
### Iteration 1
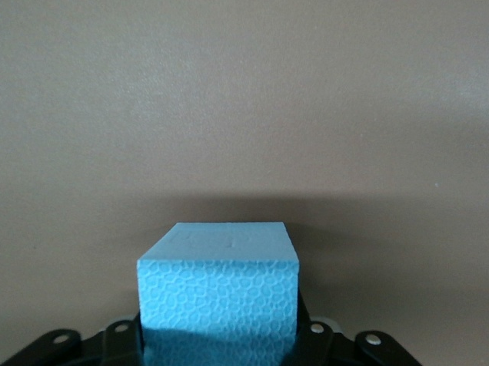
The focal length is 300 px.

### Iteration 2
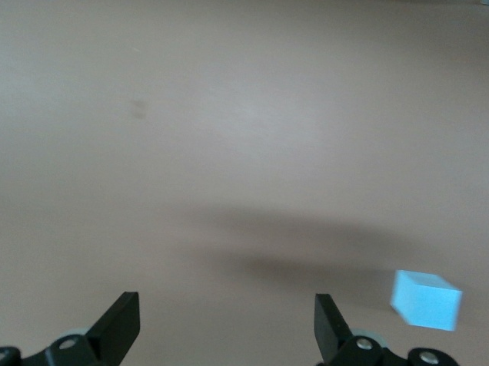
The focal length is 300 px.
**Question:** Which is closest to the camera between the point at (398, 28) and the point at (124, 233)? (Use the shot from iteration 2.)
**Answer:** The point at (398, 28)

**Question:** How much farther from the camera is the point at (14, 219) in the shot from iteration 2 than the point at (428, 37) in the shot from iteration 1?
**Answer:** 36.3 cm

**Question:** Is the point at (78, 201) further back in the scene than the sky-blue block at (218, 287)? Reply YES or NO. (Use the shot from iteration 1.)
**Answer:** YES

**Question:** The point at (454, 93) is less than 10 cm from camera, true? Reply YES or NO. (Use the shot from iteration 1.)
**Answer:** NO

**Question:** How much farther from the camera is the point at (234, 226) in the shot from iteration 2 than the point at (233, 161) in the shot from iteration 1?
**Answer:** 32.8 cm

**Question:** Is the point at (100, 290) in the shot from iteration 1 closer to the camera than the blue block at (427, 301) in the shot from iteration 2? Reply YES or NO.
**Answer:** YES

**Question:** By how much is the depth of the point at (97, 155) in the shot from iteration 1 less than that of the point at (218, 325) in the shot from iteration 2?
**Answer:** 35.2 cm

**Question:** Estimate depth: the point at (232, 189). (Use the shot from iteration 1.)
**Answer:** 16.0 cm

